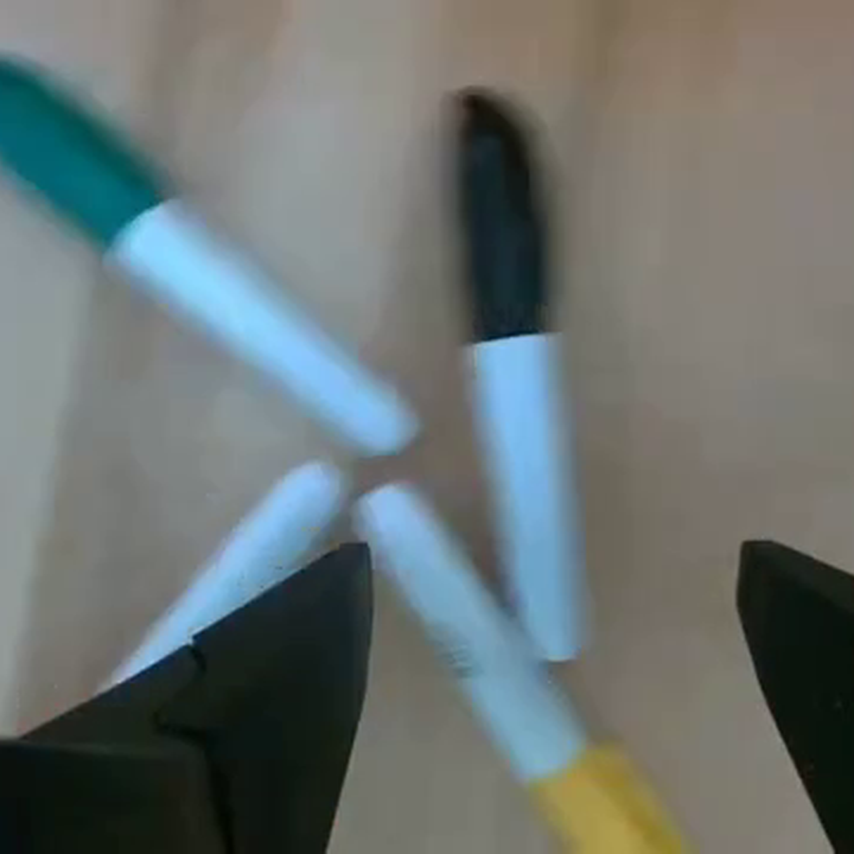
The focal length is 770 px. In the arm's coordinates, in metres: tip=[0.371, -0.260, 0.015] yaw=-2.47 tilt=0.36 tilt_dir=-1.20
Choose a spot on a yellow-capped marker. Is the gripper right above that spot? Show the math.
Yellow-capped marker: pixel (496, 700)
Going straight down, the gripper lands at: (536, 556)
Gap right in the image ~ -0.007 m
Gap up in the image ~ -0.021 m
Image right, in the arm's axes = (cos(yaw), sin(yaw)) = (cos(-2.47), sin(-2.47)) = (-0.783, -0.622)
Image up, in the arm's axes = (-sin(yaw), cos(yaw)) = (0.622, -0.783)
Move = gap right * image right + gap up * image up = -0.007 * (-0.783, -0.622) + (-0.021) * (0.622, -0.783) = (-0.008, 0.021) m
Goal = tip + move = (0.371, -0.260) + (-0.008, 0.021) = (0.363, -0.239) m
Length of the move = sqrt((-0.008)**2 + 0.021**2) = 0.022 m
Lined up (within 0.02 m)? 0.022 >= 0.02, so no
